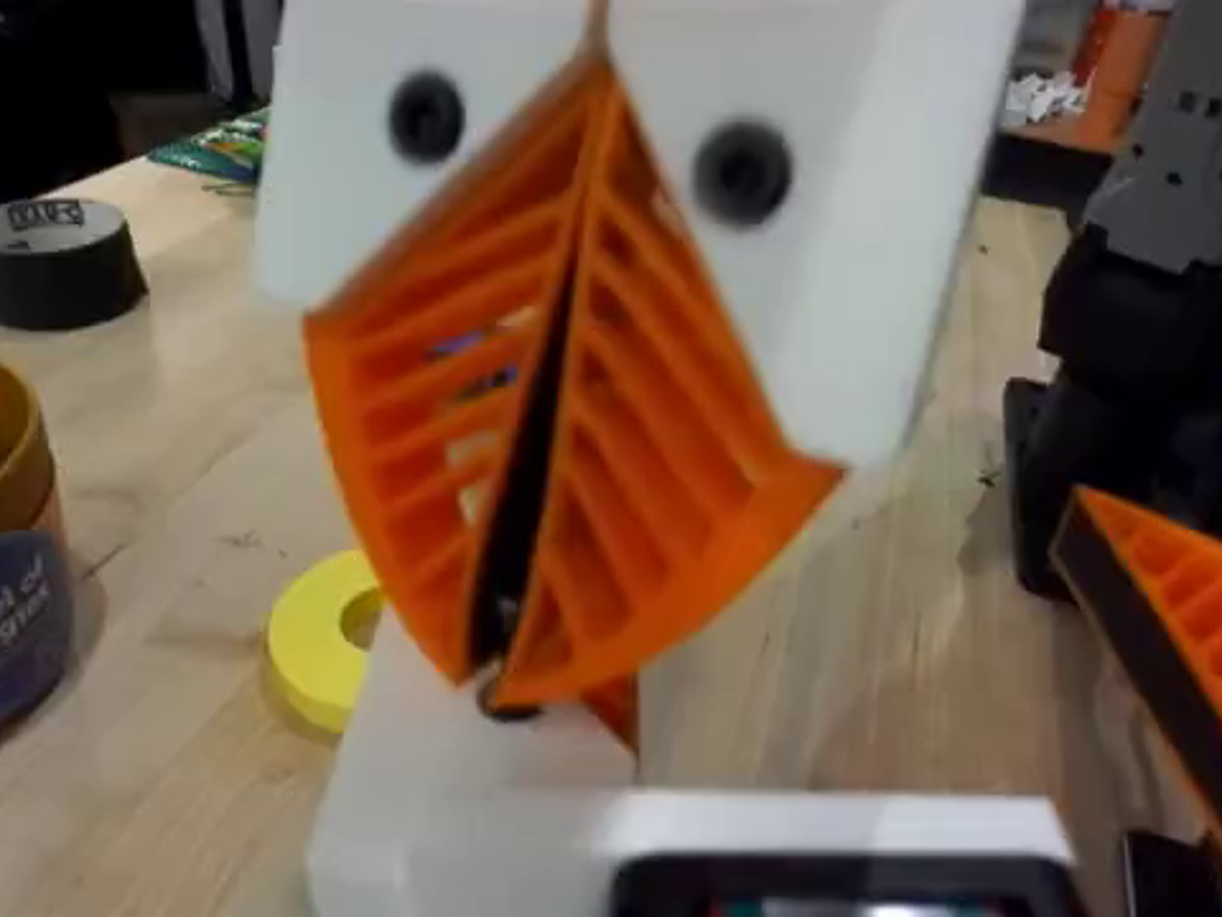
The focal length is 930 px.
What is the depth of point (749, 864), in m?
0.097
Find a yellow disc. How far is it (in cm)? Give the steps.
Position in the image: (319, 663)
Endpoints: (268, 625), (353, 643)
Span in pixels = sqrt((353 - 268)^2 + (643 - 625)^2) = 87 px
Real span: about 3.4 cm
Distance from the camera = focal length * real span / span in pixels = 930 * 3.4 / 87 = 36.3 cm
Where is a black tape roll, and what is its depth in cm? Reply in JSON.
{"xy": [47, 245], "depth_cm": 52.5}
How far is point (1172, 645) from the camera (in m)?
0.186
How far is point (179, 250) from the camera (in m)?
0.640
